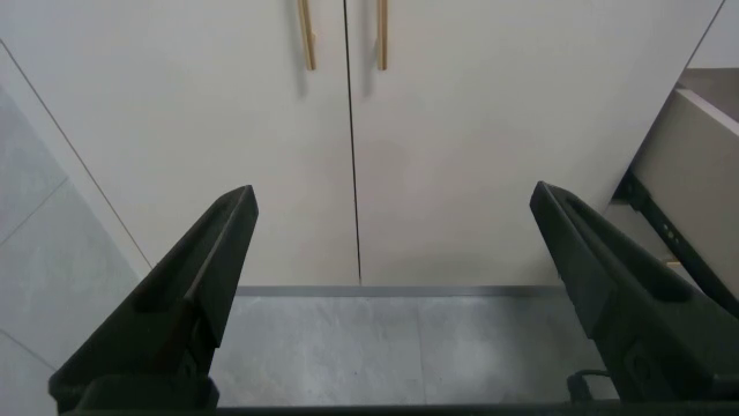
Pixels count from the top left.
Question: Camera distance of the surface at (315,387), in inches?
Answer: 27.7in from the camera.

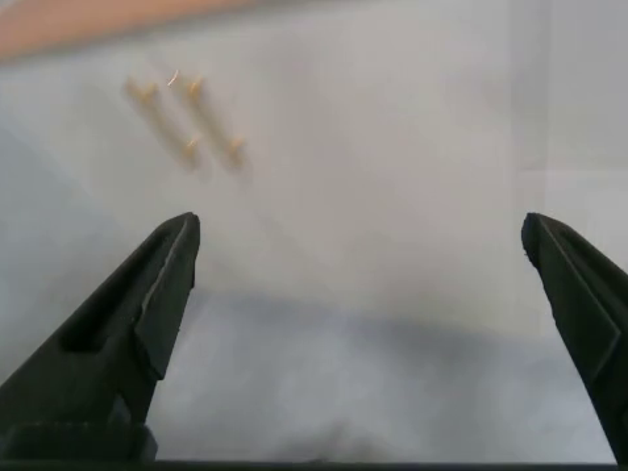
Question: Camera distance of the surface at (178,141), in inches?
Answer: 24.2in from the camera.

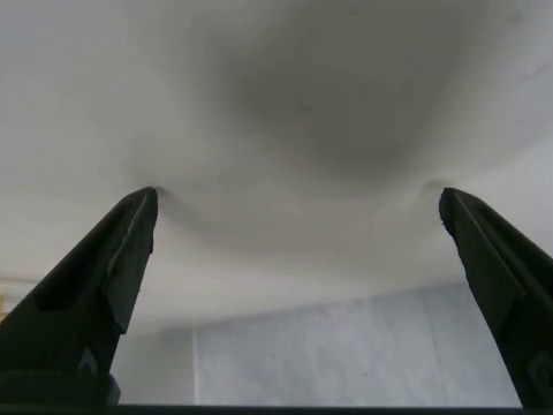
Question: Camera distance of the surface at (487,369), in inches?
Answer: 22.9in from the camera.

